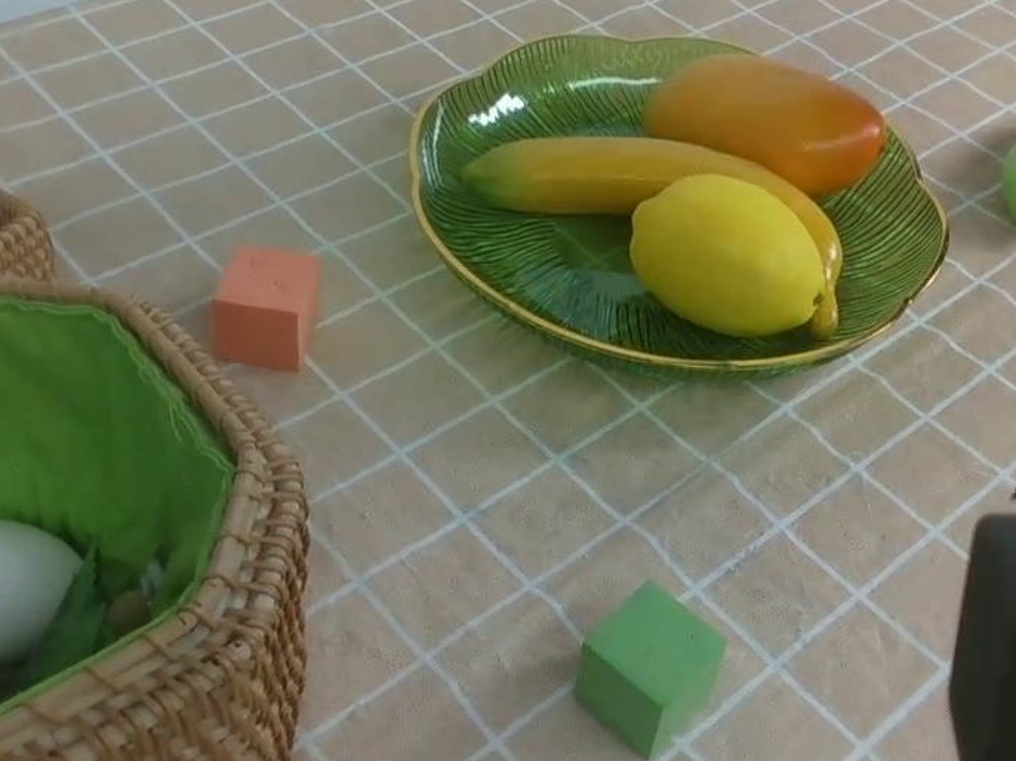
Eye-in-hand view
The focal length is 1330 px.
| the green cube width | 0.043 m |
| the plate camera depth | 0.636 m |
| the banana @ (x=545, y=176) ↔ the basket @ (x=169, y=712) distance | 0.361 m |
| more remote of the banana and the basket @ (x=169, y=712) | the banana |
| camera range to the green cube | 0.445 m |
